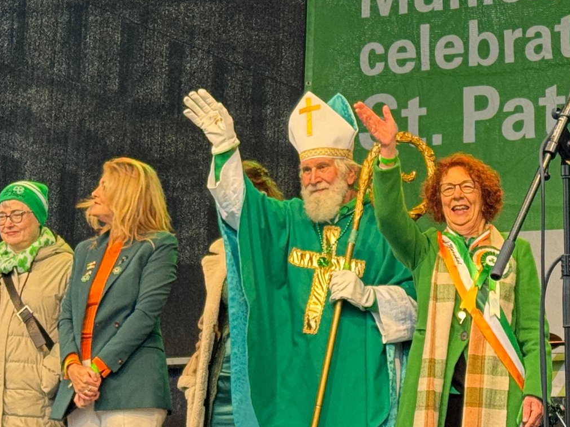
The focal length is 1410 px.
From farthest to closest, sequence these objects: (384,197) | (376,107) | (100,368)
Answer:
1. (376,107)
2. (100,368)
3. (384,197)

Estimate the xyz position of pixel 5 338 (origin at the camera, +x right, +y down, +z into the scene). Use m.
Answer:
(-1.12, 0.50, 5.62)

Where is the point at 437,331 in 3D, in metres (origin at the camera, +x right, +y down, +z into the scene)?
(0.48, 0.37, 4.41)

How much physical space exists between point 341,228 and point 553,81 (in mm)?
2098

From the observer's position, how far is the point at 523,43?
648 cm

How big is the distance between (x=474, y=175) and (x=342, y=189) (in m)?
0.44

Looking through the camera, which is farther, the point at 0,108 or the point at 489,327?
the point at 0,108

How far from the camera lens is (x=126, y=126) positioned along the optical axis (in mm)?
6896

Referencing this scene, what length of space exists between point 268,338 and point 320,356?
7.0 inches

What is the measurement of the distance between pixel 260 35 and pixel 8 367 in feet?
7.05

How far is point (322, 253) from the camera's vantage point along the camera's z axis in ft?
15.3

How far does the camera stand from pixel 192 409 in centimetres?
539

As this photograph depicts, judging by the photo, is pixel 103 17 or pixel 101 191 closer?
pixel 101 191

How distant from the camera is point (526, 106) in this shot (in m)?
6.45

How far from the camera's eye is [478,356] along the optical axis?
4376 millimetres

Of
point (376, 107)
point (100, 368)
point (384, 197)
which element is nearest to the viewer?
point (384, 197)

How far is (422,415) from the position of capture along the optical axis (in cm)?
429

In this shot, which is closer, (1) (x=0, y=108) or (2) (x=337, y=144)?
(2) (x=337, y=144)

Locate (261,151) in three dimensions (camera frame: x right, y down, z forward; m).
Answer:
(-0.11, -0.29, 6.66)

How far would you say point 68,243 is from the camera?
22.4ft

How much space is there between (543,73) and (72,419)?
269 centimetres

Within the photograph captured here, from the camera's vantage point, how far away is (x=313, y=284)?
15.2 ft

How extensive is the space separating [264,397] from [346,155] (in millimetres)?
865
